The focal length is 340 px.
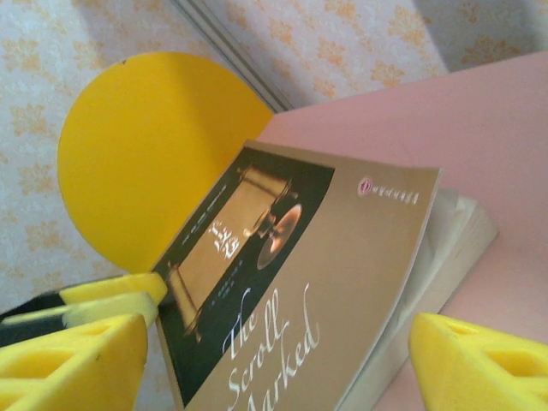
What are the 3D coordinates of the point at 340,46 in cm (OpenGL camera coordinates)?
(9.3, 23.1, -49.2)

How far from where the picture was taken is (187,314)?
200mm

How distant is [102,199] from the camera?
258 mm

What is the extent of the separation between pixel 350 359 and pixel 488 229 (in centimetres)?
6.5

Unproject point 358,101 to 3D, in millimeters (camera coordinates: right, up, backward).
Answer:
(59, 74, -243)

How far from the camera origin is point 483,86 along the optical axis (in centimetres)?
16.8

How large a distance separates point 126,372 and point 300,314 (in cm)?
7.2

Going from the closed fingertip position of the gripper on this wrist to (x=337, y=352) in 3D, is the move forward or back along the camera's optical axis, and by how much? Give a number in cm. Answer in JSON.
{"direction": "forward", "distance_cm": 2.0}

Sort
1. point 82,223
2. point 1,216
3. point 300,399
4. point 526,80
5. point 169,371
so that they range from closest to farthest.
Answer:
point 300,399, point 526,80, point 169,371, point 82,223, point 1,216

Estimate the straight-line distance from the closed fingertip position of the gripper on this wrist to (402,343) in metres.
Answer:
0.05

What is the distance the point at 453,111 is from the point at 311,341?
0.13m

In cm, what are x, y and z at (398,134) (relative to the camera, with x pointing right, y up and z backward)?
(6.9, 3.9, -19.0)

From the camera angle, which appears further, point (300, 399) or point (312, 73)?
point (312, 73)

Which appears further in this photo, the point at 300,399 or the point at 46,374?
the point at 300,399

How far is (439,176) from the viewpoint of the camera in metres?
0.11

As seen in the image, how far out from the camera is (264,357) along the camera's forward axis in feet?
0.46

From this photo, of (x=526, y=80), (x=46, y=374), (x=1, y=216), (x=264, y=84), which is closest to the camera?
(x=46, y=374)

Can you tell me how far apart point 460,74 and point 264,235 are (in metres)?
0.14

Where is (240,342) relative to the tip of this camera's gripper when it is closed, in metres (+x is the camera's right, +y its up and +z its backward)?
(-0.018, -0.030, -0.062)

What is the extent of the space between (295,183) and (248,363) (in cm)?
9.4

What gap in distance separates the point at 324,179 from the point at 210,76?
18.7 cm

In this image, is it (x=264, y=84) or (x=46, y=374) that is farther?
(x=264, y=84)

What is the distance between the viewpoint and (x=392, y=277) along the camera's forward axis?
10.9 cm

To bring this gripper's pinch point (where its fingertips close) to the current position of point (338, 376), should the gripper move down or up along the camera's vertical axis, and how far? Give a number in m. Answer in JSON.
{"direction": "down", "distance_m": 0.022}

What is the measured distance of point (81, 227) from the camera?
0.827ft

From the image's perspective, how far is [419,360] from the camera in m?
0.09

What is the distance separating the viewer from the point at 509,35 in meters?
0.33
